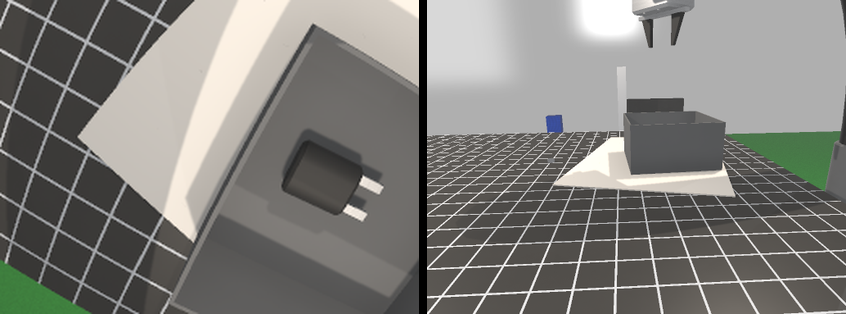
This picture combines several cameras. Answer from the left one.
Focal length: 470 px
How far into the scene is the bin seen at (x=379, y=261), counting from the camera? (Unit: cm) -> 32.4 centimetres
Checking: how far is the charger seen at (x=327, y=180) from my camera right now? (Unit: cm) -> 29.0 centimetres
Depth to the spot at pixel (x=154, y=97), please. (Unit: cm) -> 32.1 centimetres
what depth is the spot at pixel (x=185, y=154) at
(Unit: cm) -> 33.0 centimetres
